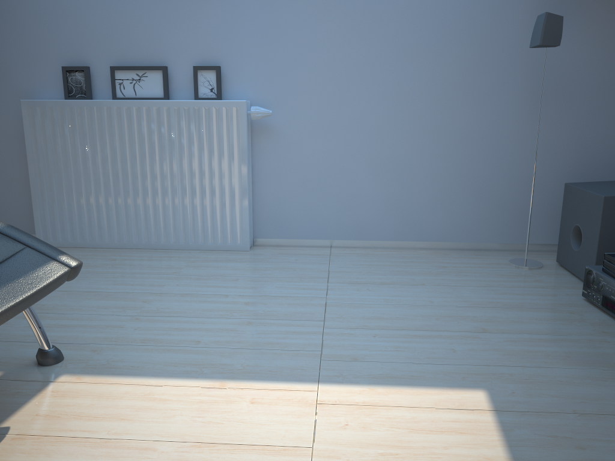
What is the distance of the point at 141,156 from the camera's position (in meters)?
2.82

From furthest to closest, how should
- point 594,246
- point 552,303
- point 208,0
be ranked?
point 208,0, point 594,246, point 552,303

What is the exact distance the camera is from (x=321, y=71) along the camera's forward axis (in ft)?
9.13

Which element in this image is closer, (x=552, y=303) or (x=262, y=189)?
(x=552, y=303)

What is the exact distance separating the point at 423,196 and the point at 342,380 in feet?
5.22

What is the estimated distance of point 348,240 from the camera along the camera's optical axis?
2977mm

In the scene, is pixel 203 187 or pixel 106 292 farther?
pixel 203 187

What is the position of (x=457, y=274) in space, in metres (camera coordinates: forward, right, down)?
(2.51, 0.71, 0.21)

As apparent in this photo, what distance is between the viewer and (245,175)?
281 cm

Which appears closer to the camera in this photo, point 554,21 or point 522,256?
point 554,21

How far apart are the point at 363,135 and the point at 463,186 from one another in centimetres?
60

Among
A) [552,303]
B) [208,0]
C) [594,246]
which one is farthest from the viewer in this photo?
[208,0]

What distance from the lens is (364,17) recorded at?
271 cm

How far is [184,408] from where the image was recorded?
4.52ft

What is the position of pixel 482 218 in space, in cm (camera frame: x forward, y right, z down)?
(290, 95, -6)

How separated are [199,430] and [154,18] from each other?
2245mm

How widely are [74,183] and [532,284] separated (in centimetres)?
237

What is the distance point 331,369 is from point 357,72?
1724mm

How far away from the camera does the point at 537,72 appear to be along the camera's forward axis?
272 centimetres

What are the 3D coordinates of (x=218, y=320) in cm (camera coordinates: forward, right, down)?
(195, -32, 33)

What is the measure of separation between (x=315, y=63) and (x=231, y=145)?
2.01 ft

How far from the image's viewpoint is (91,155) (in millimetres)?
2840

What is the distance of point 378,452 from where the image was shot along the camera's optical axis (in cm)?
120
